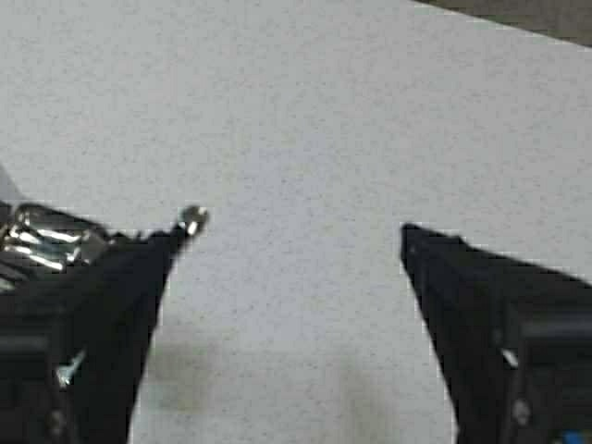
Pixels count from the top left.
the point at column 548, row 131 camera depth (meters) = 0.54
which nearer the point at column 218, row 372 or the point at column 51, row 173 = point at column 218, row 372
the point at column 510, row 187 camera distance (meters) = 0.51
